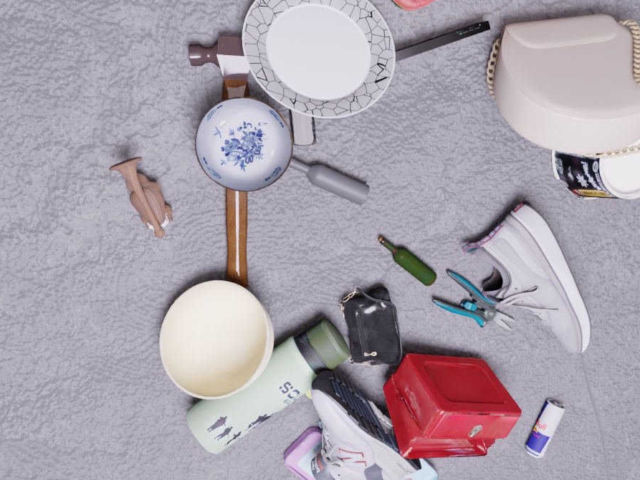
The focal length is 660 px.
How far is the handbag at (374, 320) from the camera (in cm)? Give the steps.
Edge pixels: (375, 285), (391, 365)
Actual span ≈ 11.7 cm
Span in the image = √((391 - 375)² + (365 - 285)²) = 82 px
Distance = focal length · actual span / span in the image = 660 · 11.7 / 82 = 94.2 cm
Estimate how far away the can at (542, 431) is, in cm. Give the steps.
Edge pixels: (557, 401), (531, 455)
Actual span ≈ 9.9 cm
Span in the image = √((557 - 531)² + (455 - 401)²) = 60 px
Distance = focal length · actual span / span in the image = 660 · 9.9 / 60 = 108.9 cm
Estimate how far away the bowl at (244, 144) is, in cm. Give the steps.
Edge pixels: (195, 144), (292, 144)
Actual span ≈ 12.0 cm
Span in the image = 292 - 195 = 97 px
Distance = focal length · actual span / span in the image = 660 · 12.0 / 97 = 81.6 cm
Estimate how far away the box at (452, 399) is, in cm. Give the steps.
Edge pixels: (387, 409), (520, 409)
Actual span ≈ 19.0 cm
Span in the image = 520 - 387 = 133 px
Distance = focal length · actual span / span in the image = 660 · 19.0 / 133 = 94.3 cm
